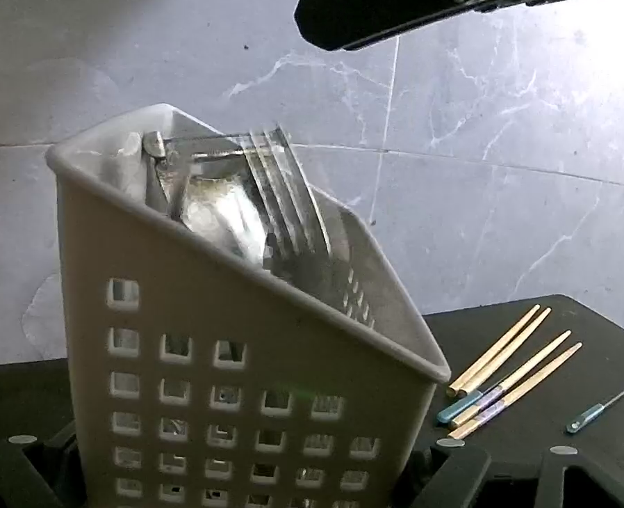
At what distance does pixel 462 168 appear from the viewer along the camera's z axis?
0.435m

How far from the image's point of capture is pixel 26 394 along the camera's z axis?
10.95 inches

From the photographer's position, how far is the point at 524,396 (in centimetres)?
40.6

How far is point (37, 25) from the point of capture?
0.782 feet

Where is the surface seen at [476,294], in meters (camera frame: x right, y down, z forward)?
(0.172, 0.039, 0.509)

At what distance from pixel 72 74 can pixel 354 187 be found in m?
0.218

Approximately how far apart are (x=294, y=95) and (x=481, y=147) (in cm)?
19.2

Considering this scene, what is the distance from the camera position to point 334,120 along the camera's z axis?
358mm

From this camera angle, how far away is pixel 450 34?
0.378 metres

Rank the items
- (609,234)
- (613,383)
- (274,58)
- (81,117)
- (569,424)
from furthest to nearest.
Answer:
(609,234) → (613,383) → (569,424) → (274,58) → (81,117)

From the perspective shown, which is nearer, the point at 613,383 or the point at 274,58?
the point at 274,58

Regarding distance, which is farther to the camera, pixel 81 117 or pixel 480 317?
pixel 480 317

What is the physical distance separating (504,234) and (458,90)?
0.163 m

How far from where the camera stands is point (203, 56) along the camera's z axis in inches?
11.67

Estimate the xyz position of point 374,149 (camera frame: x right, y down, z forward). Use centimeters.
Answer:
(5.0, -8.0, 38.4)

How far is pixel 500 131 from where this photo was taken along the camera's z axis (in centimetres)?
43.7

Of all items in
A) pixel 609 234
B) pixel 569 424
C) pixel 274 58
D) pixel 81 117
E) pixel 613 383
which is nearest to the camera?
pixel 81 117

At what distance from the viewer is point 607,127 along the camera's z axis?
0.489 m

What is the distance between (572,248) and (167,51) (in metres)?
0.478

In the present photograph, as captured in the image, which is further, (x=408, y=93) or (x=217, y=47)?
(x=408, y=93)

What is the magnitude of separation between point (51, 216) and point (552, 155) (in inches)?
17.87

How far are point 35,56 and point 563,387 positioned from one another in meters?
0.496

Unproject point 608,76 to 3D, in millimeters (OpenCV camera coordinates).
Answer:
(326, -191, 465)
